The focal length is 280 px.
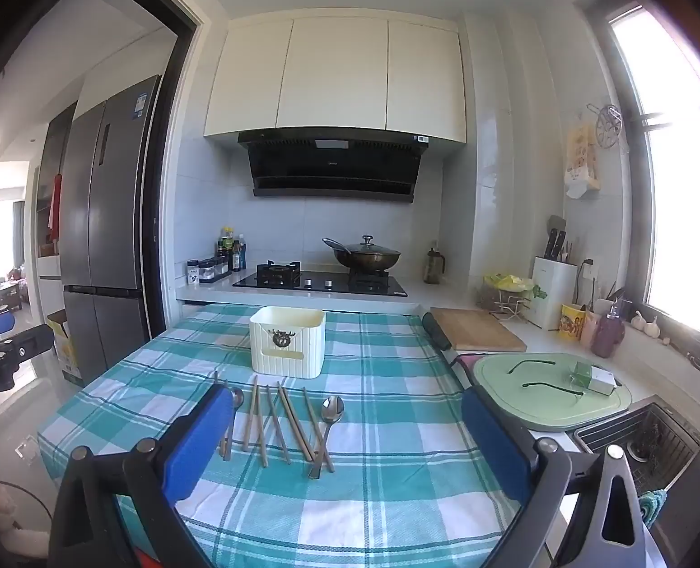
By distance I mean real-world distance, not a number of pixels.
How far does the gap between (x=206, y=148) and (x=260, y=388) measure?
1223 millimetres

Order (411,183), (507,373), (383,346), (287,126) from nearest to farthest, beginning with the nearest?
(507,373) → (383,346) → (287,126) → (411,183)

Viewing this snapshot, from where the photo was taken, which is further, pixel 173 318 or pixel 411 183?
pixel 411 183

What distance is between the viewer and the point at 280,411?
1.509 feet

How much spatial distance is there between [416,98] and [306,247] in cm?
101.4

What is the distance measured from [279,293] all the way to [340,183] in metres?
0.696

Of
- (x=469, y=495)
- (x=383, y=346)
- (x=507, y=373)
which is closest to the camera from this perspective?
(x=469, y=495)

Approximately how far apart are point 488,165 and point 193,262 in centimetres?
134.5

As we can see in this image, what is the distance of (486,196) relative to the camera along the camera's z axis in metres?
1.033

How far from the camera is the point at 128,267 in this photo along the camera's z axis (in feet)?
3.145

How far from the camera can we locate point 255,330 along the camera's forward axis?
1.855 feet

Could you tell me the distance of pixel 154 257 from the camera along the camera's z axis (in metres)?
0.938

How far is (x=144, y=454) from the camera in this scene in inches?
2.11

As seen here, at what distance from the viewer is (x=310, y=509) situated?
0.847 ft

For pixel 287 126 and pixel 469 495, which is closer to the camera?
pixel 469 495

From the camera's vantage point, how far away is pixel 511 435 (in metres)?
0.070

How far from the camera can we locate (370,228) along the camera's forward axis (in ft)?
5.116

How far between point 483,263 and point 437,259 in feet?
1.167

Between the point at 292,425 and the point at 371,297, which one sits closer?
the point at 292,425

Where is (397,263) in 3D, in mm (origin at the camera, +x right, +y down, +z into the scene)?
(275, -121, 1591)

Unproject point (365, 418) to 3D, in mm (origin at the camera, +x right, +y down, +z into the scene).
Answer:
(28, 243, 462)

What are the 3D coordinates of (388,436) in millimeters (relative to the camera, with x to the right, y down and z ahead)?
(66, 256, 413)

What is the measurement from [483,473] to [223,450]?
0.400m
